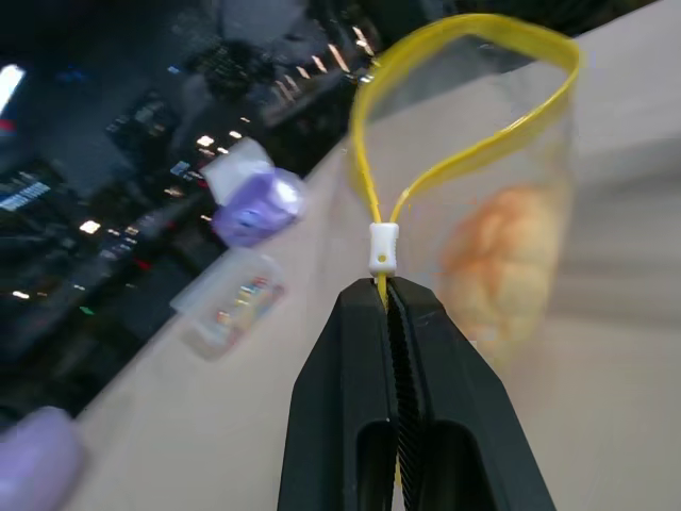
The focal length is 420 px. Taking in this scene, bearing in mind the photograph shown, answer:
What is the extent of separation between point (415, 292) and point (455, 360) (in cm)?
2.1

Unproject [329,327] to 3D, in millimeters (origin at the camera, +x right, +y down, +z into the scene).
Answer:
(-2, 14, 82)

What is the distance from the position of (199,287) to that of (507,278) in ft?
1.243

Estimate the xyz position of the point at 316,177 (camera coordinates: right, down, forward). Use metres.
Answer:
(-0.039, -0.130, 0.685)

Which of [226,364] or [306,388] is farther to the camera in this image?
[226,364]

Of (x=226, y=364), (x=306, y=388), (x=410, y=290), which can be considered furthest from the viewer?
(x=226, y=364)

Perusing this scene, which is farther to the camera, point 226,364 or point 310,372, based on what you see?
point 226,364

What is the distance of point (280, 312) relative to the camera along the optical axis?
39.9 cm

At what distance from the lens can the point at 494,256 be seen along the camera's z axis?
0.173m

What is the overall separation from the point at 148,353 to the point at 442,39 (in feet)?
1.659

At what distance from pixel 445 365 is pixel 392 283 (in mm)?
29

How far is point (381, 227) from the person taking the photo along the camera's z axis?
0.102 meters

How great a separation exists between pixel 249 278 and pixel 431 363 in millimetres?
414

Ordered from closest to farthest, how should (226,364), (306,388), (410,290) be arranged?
(306,388) → (410,290) → (226,364)

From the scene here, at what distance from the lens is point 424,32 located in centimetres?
12.5

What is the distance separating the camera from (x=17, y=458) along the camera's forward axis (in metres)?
0.374

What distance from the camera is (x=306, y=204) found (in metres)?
0.605

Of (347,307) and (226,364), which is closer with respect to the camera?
(347,307)

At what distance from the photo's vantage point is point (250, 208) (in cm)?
57.8

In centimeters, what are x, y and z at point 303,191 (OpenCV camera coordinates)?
(-5.4, -9.7, 61.9)

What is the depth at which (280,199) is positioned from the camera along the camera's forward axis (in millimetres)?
579

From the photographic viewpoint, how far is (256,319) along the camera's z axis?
413mm
